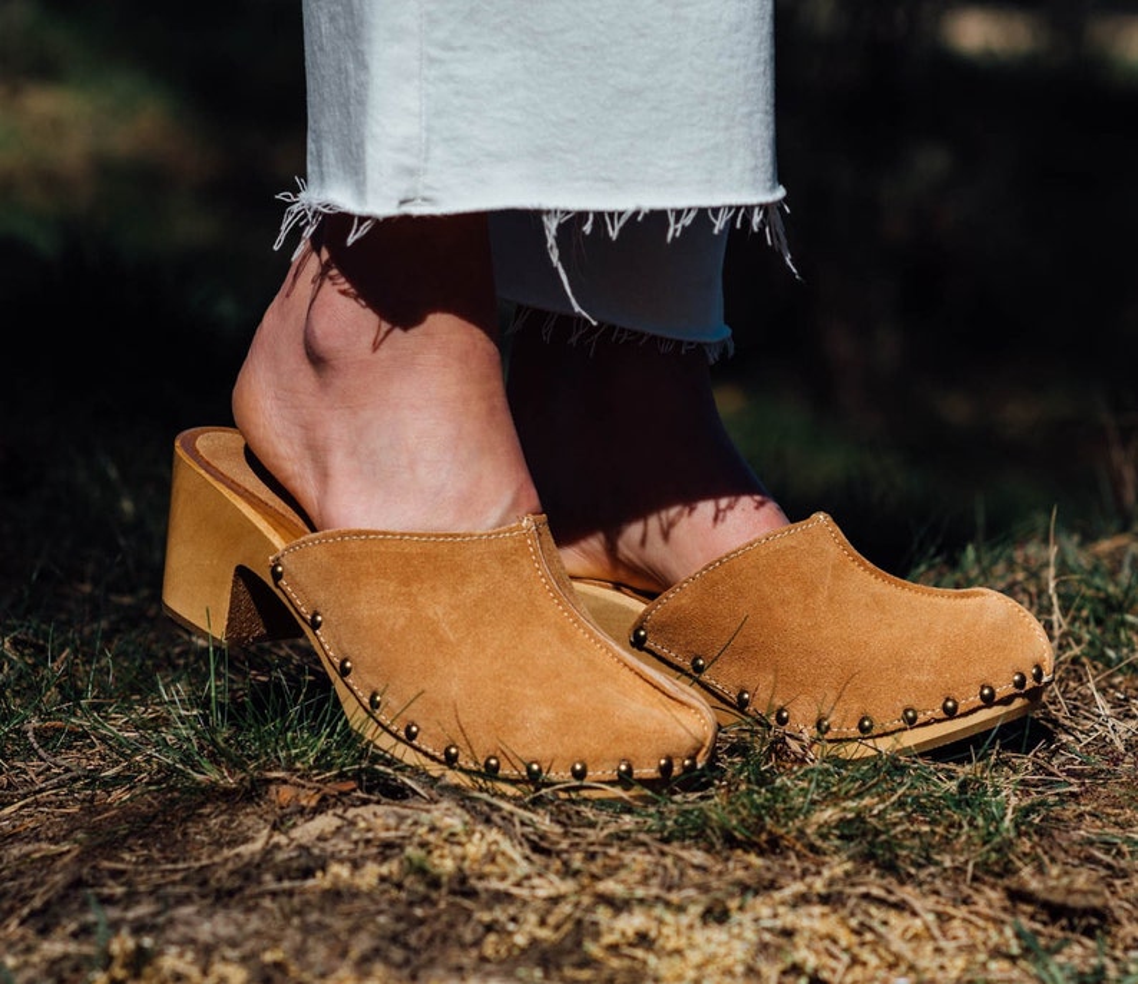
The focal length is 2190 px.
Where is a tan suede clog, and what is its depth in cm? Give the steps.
Position in the image: (430, 633)
Edges: (172, 509), (705, 762)
Apparent size = √((705 − 172)² + (762 − 509)²) = 590 px
Physical size ≈ 23.0 cm
Depth = focal length × physical size ÷ apparent size = 2190 × 23.0 ÷ 590 = 85.4 cm
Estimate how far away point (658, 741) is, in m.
0.826
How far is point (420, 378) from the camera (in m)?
0.874
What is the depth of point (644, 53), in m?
0.817
